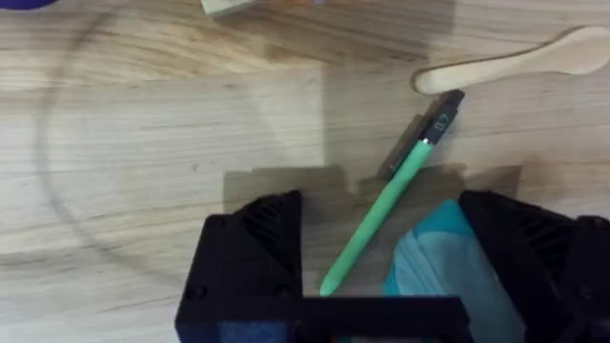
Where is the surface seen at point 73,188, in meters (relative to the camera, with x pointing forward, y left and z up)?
(0.197, 0.130, -0.008)

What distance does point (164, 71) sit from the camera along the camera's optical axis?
0.184 metres

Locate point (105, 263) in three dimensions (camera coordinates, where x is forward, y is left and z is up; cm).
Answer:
(21.1, 12.0, -5.4)

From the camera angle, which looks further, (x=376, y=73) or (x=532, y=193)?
(x=532, y=193)

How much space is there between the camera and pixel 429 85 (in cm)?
19.3

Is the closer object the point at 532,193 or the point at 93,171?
the point at 93,171

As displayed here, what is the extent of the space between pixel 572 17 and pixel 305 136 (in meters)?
0.160

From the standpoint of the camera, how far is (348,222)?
0.214m

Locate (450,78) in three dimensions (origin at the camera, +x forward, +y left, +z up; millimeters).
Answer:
(191, -82, 53)

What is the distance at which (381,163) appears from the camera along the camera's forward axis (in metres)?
0.205

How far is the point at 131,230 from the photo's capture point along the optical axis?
20.6 cm

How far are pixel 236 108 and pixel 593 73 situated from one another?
0.204m

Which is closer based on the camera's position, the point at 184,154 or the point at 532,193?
the point at 184,154

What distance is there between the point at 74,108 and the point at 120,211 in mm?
61

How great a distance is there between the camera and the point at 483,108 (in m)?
0.201

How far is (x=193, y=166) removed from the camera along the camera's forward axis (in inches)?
7.82

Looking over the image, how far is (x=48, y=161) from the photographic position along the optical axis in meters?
0.193

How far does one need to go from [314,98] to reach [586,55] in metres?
0.154

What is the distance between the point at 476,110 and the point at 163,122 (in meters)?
0.177

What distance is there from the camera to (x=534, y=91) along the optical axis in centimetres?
20.0

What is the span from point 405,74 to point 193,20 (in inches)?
4.59
